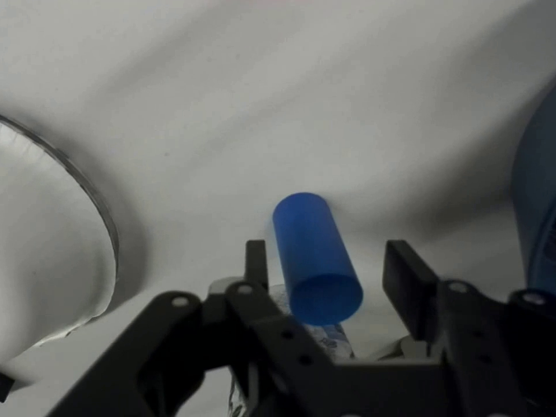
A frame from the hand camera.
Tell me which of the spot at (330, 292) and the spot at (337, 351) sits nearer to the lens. The spot at (330, 292).
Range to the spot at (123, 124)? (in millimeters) 179 mm.
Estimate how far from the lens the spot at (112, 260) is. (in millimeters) 202 mm.
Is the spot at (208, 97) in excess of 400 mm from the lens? No.
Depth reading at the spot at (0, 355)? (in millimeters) 185 mm.
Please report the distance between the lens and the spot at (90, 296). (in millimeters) 202 mm.
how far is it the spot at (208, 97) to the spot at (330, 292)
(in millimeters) 94 mm.
